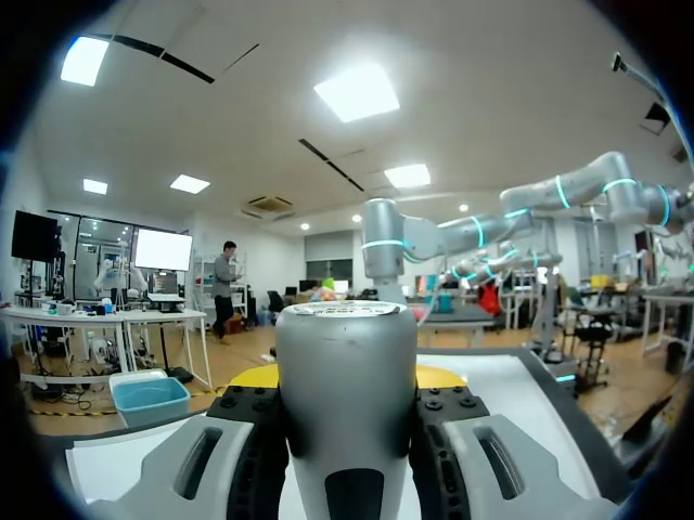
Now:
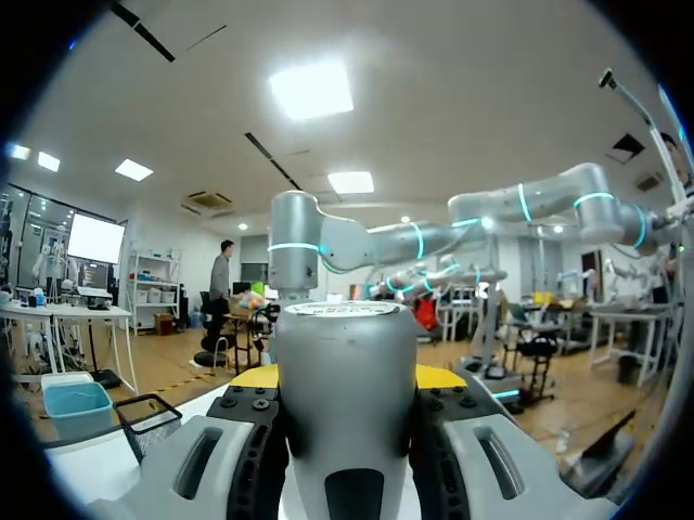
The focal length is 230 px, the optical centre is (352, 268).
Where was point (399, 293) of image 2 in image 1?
[463, 280]
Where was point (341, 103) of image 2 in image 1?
[386, 104]
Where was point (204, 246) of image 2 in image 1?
[268, 248]
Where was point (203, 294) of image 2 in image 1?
[270, 293]
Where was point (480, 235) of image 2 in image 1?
[529, 224]
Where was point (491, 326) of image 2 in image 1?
[550, 312]
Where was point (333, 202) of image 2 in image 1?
[393, 196]
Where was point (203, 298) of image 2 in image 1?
[270, 297]
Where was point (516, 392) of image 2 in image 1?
[572, 377]
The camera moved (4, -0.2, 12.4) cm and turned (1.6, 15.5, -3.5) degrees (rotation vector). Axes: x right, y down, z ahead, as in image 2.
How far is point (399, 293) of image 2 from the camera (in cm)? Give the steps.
Same point in image 1: (463, 280)
Lens distortion: too large to triangulate
Depth ≈ 162.4 cm
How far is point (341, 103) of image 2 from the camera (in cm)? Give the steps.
Same point in image 1: (386, 104)
Lens distortion: too large to triangulate
Depth ≈ 159.8 cm
